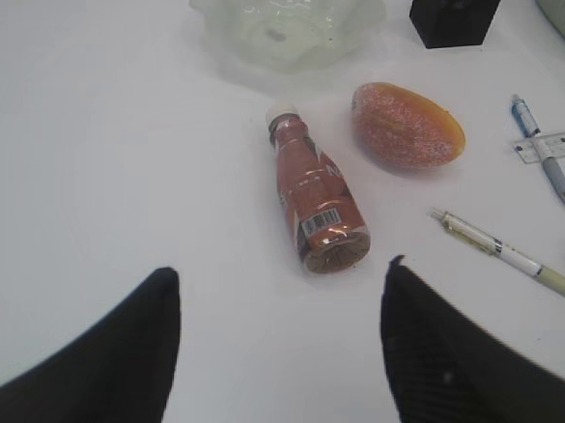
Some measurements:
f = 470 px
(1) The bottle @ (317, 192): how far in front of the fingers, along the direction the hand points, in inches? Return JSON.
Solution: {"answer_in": 9.4}
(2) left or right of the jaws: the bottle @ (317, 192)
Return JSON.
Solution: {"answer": "right"}
